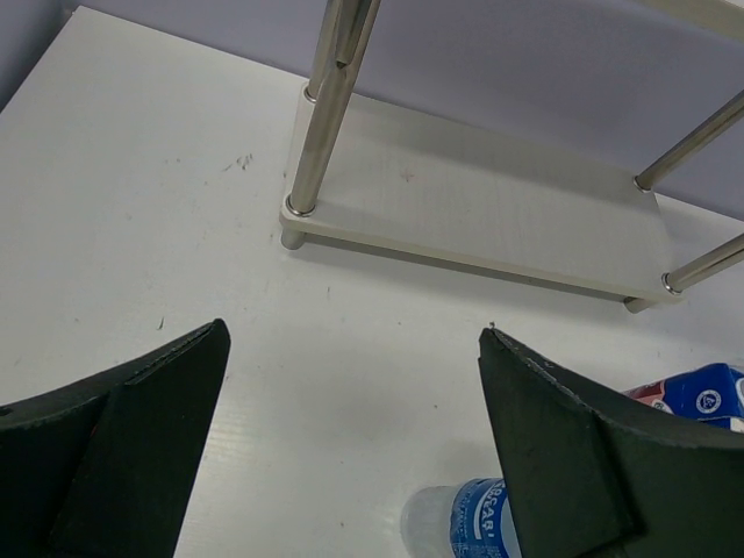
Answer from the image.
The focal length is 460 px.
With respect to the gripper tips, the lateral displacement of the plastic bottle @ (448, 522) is 63 mm right.
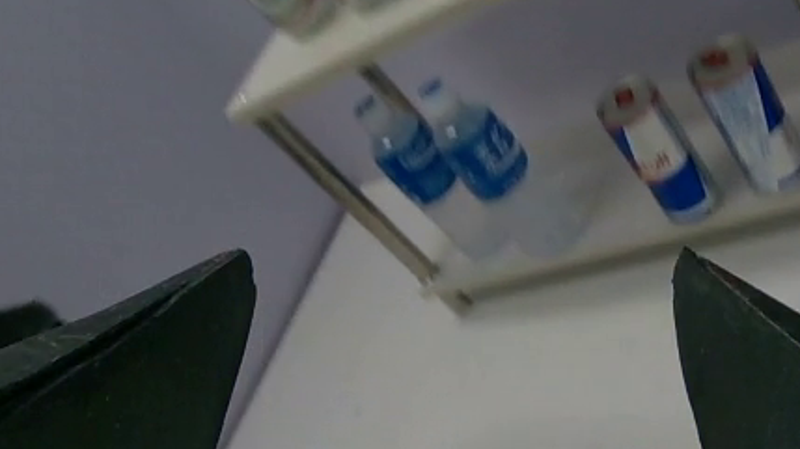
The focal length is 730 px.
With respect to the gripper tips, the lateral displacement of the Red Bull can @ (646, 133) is 128 mm right.
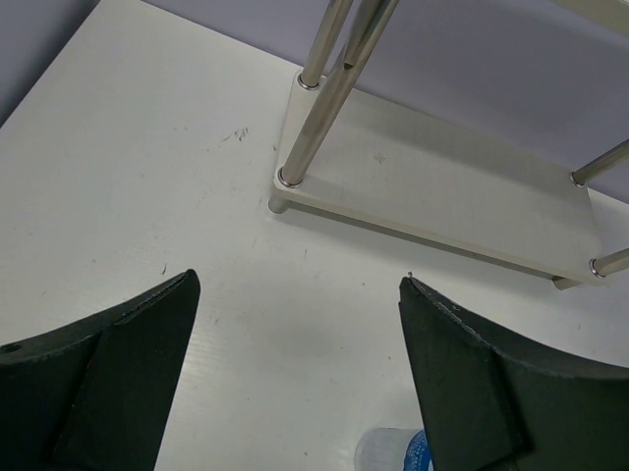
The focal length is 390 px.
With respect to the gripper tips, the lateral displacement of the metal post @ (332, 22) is 23 mm right.
